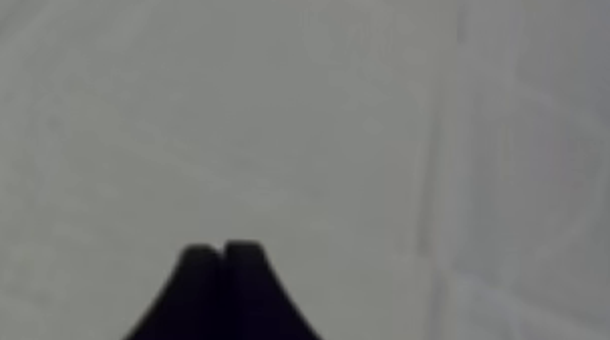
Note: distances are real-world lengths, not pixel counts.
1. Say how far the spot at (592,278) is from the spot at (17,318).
About 27.8cm.
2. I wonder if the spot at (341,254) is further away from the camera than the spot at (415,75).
No.
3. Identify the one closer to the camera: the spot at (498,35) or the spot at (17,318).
The spot at (17,318).
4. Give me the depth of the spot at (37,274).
About 28.7cm.
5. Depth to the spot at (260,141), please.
About 36.9cm.
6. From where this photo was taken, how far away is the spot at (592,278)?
About 38.3cm.
